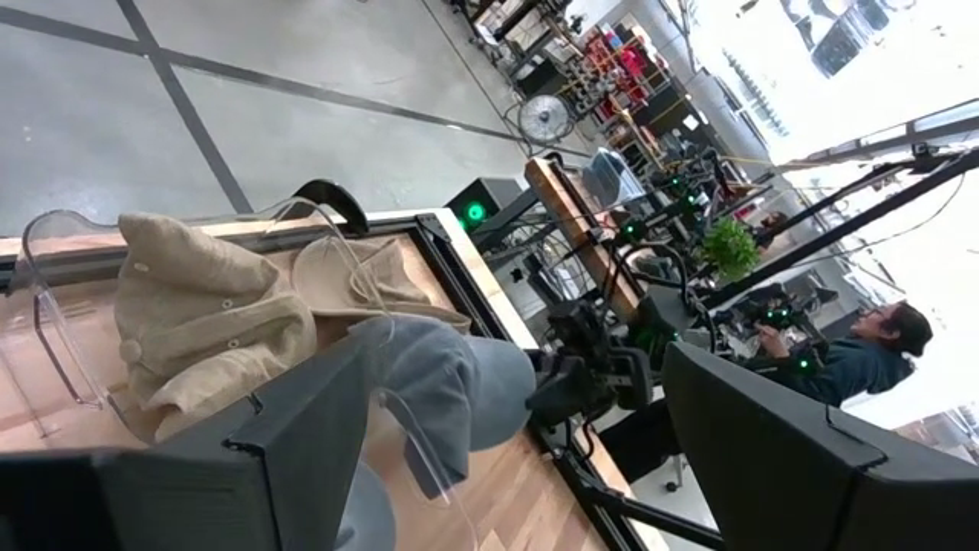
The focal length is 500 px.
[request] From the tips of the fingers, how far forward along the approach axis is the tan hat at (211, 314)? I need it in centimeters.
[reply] 24.9 centimeters or so.
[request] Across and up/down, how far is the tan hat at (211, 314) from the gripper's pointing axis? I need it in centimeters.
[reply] It's 22.7 centimeters to the left and 9.9 centimeters down.
